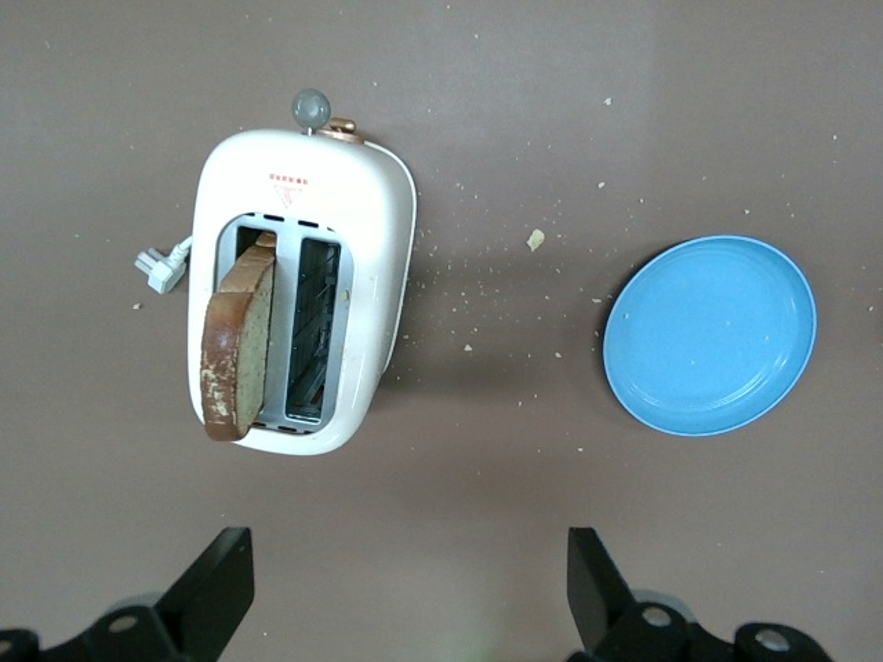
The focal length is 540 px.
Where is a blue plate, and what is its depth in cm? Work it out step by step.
Position in the image: (709, 337)
Edge pixels: (632, 414), (788, 258)
Apparent size = sqrt((788 - 632)^2 + (414 - 258)^2) = 221 px
Real size ≈ 19.9 cm
Depth = focal length * real size / apparent size = 540 * 19.9 / 221 = 48.6 cm
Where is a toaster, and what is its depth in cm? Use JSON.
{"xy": [333, 196], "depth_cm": 32.7}
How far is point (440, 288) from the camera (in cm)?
51.1
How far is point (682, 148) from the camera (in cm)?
46.9
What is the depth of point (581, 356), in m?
0.530
